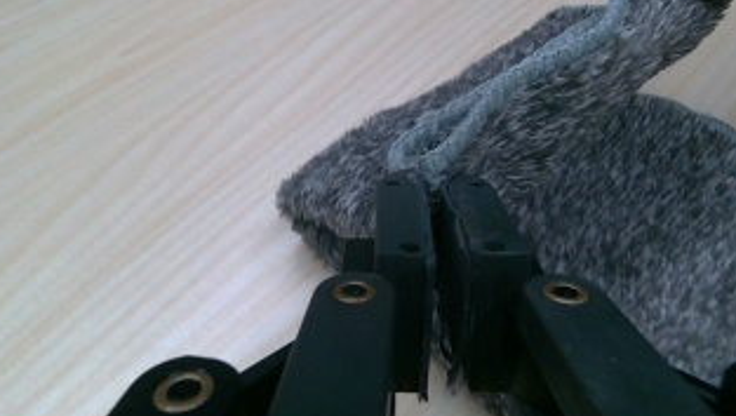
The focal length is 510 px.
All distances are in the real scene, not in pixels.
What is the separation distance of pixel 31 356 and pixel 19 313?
0.018 meters

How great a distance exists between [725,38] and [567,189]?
5.39 inches

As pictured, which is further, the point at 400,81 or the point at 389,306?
the point at 400,81

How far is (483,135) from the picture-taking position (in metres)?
0.098

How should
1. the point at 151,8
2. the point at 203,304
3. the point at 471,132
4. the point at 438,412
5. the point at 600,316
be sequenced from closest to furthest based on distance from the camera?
the point at 600,316
the point at 471,132
the point at 438,412
the point at 203,304
the point at 151,8

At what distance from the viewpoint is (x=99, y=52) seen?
0.263m

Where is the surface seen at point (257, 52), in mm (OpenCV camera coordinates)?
(-55, -78, 255)

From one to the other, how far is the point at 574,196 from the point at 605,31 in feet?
0.315

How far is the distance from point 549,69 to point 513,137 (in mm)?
15

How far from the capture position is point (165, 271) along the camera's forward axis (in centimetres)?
18.9

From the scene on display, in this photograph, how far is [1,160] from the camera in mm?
225

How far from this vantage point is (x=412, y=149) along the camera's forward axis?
10.1cm

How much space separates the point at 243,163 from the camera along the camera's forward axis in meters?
0.216

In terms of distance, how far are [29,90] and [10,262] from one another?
0.100 meters

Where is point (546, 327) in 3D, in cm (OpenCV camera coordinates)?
(2.2, 1.5, 6.3)

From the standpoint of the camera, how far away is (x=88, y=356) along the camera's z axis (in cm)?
17.3

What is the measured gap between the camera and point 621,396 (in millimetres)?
53

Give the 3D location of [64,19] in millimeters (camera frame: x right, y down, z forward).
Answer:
(-167, -104, 282)

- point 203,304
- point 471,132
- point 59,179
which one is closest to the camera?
point 471,132

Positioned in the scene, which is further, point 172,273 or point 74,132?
point 74,132

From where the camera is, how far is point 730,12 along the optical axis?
10.04 inches

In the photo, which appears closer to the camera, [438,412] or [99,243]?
[438,412]

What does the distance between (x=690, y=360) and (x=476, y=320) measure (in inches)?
4.65
